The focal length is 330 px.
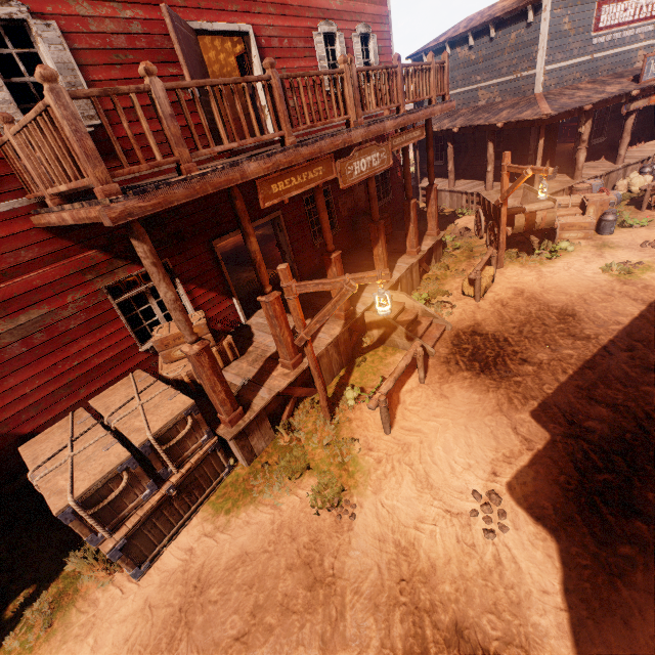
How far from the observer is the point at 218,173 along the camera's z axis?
13.8 ft

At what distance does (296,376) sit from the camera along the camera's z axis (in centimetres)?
659

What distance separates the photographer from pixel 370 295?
8.74 meters

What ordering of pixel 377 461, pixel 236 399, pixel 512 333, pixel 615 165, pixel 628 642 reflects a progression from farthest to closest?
pixel 615 165 > pixel 512 333 > pixel 236 399 > pixel 377 461 > pixel 628 642

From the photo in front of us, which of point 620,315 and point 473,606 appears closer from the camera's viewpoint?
point 473,606

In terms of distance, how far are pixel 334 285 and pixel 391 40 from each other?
12.3m

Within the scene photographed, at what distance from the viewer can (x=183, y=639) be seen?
4.15 metres

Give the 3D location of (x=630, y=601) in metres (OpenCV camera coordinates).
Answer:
(3.32, 2.99, 3.58)

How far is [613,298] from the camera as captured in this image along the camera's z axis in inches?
317

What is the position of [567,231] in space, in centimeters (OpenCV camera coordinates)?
(817, -326, 1115)

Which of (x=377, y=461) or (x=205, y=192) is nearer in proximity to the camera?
(x=205, y=192)

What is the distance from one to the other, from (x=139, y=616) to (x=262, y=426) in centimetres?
303

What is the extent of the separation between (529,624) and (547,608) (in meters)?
0.28

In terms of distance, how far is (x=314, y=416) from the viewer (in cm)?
688

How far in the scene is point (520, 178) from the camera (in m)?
8.45

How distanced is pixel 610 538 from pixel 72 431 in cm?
773

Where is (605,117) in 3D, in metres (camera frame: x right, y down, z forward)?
(12.61, -9.55, 14.87)

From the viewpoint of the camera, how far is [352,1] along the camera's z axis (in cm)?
1015

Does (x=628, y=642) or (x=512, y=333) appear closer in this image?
(x=628, y=642)

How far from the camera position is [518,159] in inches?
579

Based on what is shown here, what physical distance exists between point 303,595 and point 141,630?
2.20 meters

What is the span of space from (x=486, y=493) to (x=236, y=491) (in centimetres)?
407

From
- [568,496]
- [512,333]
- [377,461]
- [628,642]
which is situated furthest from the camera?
[512,333]
